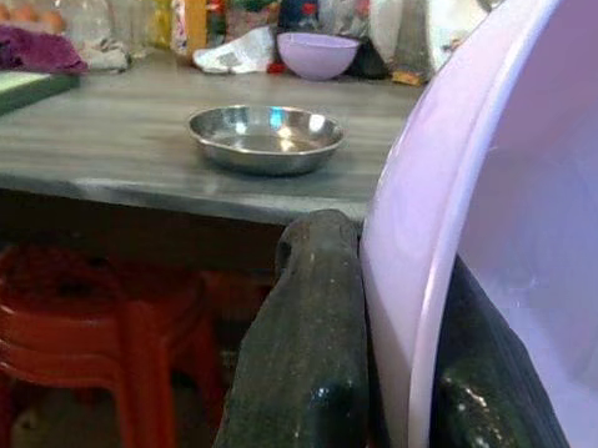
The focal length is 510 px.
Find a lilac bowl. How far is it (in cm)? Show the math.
Pixel: (316, 58)
Edges: (280, 52), (351, 62)
Size in the image = √((351 - 280)² + (62 - 52)²) = 72 px
Actual size ≈ 12.3 cm
Distance from the camera = focal length · actual size / size in the image = 510 · 12.3 / 72 = 87.1 cm
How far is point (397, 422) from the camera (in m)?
0.06
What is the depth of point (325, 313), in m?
0.06
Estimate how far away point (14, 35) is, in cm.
70.2
